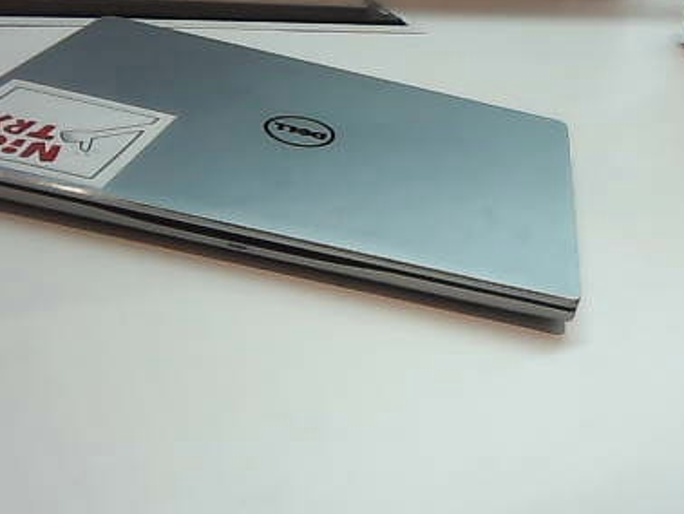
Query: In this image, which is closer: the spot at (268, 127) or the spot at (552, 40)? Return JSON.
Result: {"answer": "spot at (268, 127)"}
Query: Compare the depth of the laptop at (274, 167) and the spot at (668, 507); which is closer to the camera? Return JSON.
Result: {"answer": "spot at (668, 507)"}
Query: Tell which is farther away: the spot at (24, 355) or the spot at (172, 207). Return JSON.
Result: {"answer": "spot at (172, 207)"}
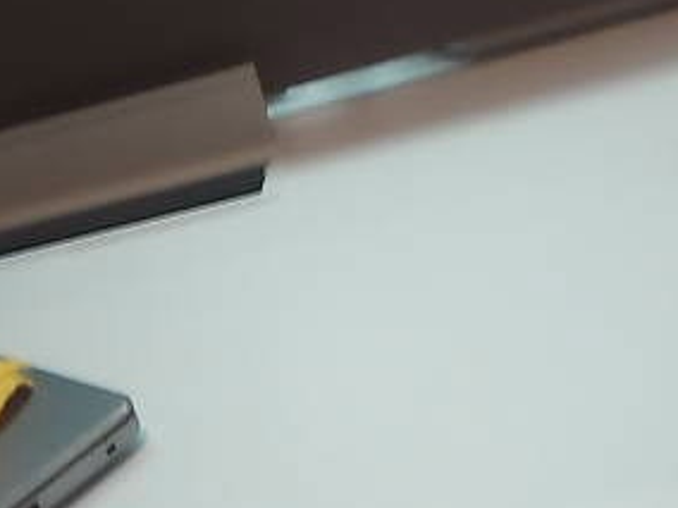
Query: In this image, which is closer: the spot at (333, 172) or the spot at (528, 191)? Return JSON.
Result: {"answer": "spot at (528, 191)"}
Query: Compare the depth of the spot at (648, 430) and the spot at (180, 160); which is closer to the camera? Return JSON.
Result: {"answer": "spot at (648, 430)"}
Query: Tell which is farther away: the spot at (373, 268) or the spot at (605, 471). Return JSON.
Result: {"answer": "spot at (373, 268)"}
